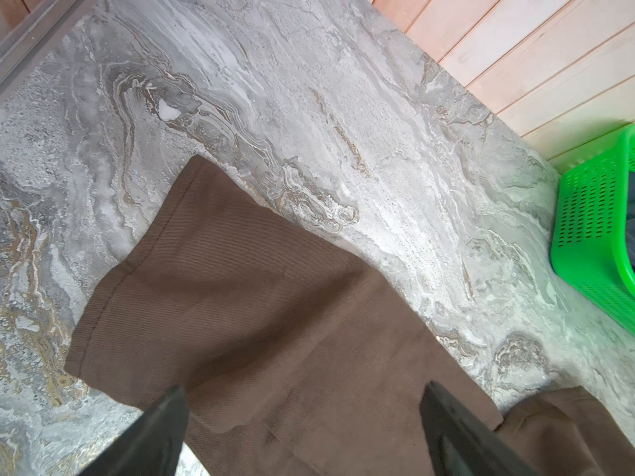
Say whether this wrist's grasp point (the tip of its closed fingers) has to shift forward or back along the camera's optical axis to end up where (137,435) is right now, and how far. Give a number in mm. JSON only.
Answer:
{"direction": "back", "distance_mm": 26}

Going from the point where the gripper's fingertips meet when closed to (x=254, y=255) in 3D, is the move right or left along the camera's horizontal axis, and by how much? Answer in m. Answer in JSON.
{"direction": "left", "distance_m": 0.058}

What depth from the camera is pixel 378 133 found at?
14.19 inches

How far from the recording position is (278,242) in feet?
0.915

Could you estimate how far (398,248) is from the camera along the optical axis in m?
0.340

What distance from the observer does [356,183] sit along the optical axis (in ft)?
1.090

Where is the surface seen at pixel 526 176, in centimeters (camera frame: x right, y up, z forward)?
(35.3, 9.7, 47.4)

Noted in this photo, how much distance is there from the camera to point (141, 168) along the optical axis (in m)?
0.240

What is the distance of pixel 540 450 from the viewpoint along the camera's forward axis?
341 mm

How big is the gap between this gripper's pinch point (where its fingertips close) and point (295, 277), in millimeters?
188

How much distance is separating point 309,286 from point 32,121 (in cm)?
27.8

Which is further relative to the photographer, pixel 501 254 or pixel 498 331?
pixel 501 254

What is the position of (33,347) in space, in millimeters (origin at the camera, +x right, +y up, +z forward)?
(-215, -77, 188)

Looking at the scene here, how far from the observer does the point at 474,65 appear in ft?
1.452

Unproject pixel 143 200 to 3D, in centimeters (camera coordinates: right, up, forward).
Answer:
(-15.9, 3.1, 23.6)

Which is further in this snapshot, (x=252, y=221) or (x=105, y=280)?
(x=252, y=221)

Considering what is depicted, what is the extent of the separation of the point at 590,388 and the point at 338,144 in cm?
54.1

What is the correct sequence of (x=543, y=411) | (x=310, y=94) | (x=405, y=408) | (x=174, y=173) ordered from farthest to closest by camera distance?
(x=543, y=411) → (x=310, y=94) → (x=405, y=408) → (x=174, y=173)

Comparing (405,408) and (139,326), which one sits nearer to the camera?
(139,326)

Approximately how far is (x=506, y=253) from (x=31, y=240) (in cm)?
55.8

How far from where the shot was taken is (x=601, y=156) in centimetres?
44.8

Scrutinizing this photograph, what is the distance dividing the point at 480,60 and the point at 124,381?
59.4 cm

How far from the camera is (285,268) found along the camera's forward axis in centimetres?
27.7

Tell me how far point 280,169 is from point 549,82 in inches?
17.45

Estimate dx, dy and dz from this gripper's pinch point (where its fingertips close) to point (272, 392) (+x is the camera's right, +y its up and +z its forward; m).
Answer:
(-0.037, -0.084, 0.155)

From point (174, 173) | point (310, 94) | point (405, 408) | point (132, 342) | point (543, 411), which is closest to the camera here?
point (132, 342)

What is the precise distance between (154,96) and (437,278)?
1.237 ft
